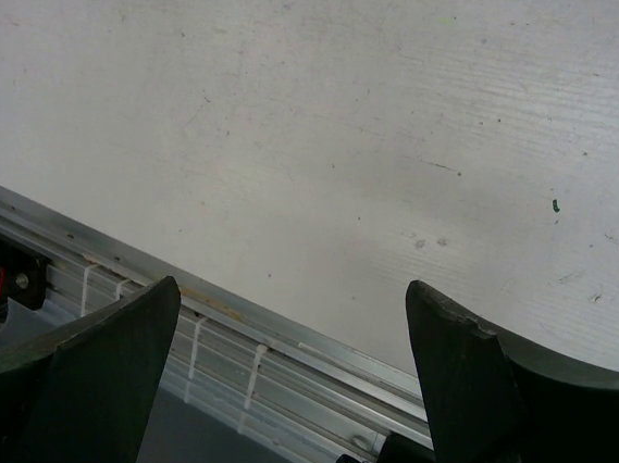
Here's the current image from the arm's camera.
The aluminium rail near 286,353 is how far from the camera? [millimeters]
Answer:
approx. 374 mm
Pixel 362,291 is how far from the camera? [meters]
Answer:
approx. 0.329 m
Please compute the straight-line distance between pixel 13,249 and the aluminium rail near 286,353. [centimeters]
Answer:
approx. 35.0 cm
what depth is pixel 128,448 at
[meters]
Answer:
approx. 0.109 m
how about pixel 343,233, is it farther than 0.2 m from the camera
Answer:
yes
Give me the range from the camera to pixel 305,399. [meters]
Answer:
approx. 0.372 m
